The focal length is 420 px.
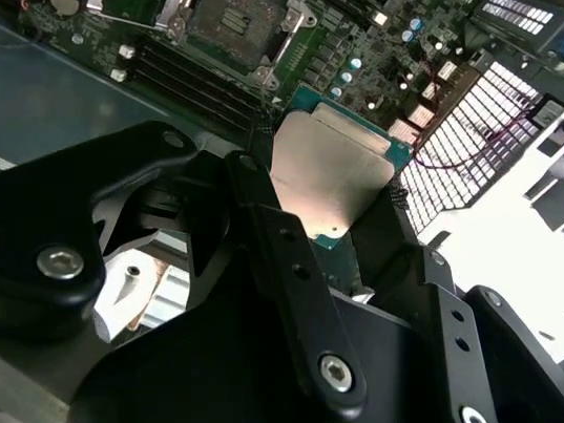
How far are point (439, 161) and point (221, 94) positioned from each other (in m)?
0.17

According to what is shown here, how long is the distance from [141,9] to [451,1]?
0.22 meters

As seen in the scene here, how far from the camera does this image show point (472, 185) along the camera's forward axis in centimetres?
23.2

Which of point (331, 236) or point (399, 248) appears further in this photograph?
point (331, 236)

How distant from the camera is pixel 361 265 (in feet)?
0.47

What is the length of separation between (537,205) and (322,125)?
0.34 meters

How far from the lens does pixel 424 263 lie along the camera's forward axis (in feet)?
0.36

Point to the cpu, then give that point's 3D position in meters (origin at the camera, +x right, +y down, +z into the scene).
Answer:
(334, 174), at (0.018, -0.013, 0.145)

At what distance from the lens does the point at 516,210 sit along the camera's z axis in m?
0.40

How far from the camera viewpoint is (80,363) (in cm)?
6.2

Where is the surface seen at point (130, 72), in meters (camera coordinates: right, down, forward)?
(-0.117, -0.107, 0.320)

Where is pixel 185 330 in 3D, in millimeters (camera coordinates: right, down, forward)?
(-15, 19, 67)

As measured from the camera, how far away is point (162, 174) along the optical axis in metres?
0.10

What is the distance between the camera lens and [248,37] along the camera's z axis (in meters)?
0.31

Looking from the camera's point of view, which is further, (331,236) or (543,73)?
(543,73)

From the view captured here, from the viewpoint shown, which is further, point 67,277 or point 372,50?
point 372,50

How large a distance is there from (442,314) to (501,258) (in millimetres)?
406

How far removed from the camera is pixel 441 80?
11.92 inches
